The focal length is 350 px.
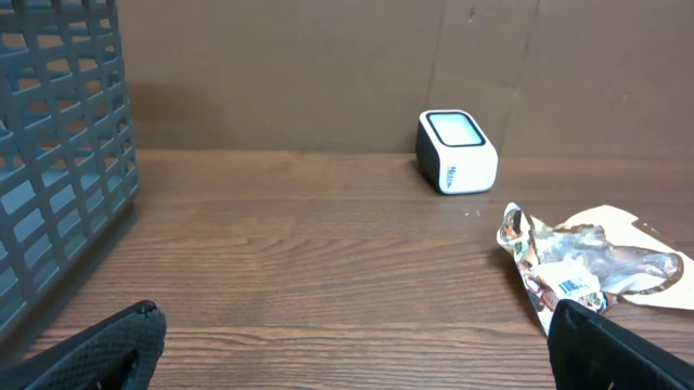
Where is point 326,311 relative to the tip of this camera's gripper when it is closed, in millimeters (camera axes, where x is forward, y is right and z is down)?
(212, -17, 67)

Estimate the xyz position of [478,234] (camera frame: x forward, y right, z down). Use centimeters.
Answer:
(41.7, 15.5, 4.6)

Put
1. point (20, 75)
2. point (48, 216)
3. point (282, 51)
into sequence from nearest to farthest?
point (20, 75)
point (48, 216)
point (282, 51)

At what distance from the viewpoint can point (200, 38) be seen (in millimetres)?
549

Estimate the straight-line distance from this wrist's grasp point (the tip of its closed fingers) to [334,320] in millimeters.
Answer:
218

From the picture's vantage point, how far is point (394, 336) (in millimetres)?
287

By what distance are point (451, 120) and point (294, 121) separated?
266 millimetres

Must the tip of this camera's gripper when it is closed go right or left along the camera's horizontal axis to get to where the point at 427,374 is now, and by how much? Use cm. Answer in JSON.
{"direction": "right", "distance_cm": 6.0}

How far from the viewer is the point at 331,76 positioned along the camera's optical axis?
0.578 meters

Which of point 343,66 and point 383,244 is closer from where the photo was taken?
point 383,244

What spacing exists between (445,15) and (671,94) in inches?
16.95

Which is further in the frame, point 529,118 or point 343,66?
point 529,118

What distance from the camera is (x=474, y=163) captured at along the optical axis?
0.482 meters

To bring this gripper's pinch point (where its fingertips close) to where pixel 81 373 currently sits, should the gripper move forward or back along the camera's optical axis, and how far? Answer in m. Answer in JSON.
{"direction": "back", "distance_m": 0.026}

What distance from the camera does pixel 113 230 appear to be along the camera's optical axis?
39.1cm

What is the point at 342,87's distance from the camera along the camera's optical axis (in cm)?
58.8

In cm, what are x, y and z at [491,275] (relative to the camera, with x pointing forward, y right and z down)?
(35.5, 14.5, 8.1)

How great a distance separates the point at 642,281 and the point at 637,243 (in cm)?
4.6

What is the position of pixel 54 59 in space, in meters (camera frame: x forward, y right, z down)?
(0.257, -0.216, -0.101)

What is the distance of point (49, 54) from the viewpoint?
25.1cm

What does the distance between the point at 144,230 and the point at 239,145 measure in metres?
0.278

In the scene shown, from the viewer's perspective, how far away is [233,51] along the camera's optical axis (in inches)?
22.00

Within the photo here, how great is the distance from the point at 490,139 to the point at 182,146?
56.0 centimetres

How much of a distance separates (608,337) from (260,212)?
40.7cm

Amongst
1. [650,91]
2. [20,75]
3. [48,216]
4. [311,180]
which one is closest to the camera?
[20,75]

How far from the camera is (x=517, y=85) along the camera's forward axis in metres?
0.587

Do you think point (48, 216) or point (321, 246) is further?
point (321, 246)
